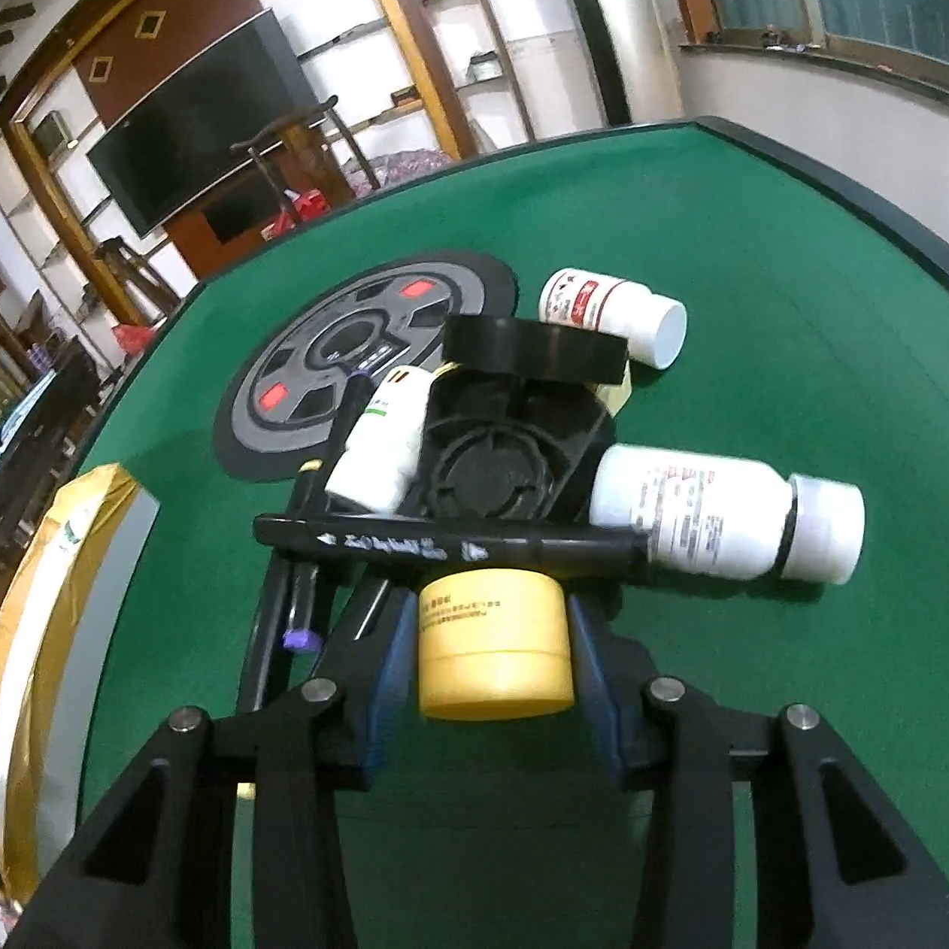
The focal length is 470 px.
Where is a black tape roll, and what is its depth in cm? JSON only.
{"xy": [534, 348], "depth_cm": 12.2}
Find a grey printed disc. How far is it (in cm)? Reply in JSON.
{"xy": [316, 371], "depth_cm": 27.8}
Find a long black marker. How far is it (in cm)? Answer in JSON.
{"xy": [451, 549], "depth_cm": 12.1}
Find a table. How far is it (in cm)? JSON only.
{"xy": [834, 288], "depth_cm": 18.9}
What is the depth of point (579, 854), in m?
0.092
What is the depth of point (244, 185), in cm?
171.8
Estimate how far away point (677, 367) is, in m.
0.187
